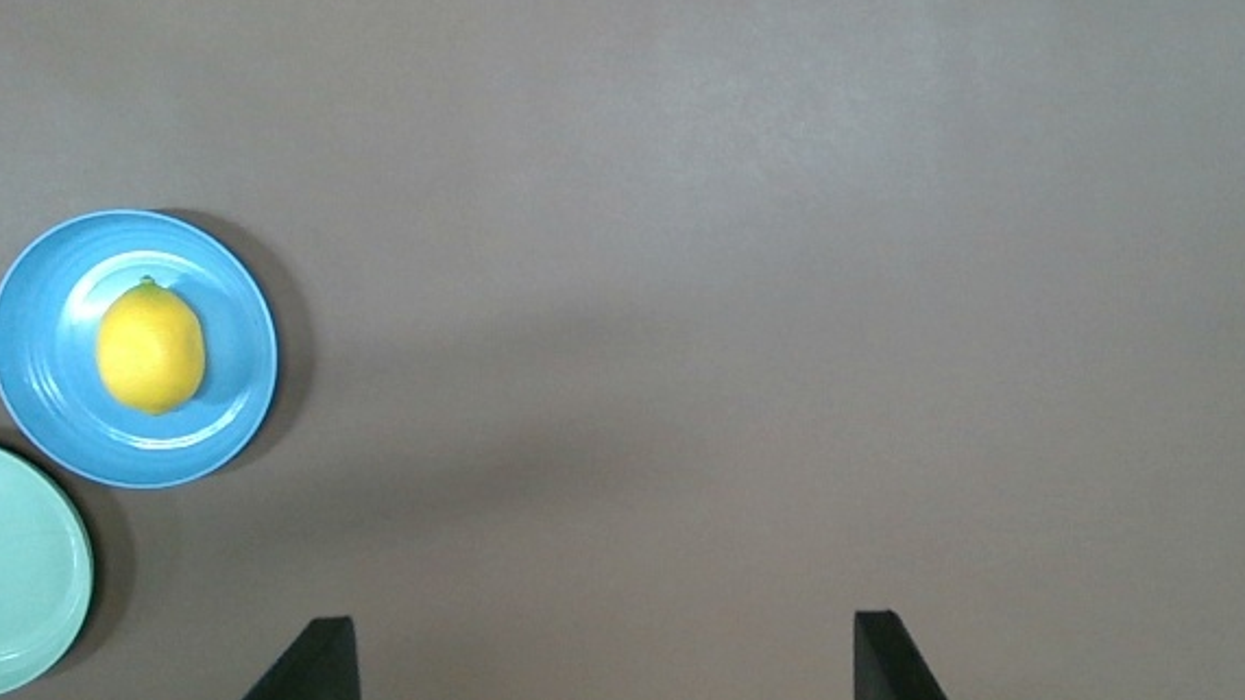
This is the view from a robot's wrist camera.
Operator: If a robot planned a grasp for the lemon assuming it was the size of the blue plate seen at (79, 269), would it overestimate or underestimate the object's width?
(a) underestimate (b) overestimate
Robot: b
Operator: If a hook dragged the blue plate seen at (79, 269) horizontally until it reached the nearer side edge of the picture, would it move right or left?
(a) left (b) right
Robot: a
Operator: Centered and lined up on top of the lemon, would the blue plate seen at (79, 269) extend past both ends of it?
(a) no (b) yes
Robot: b
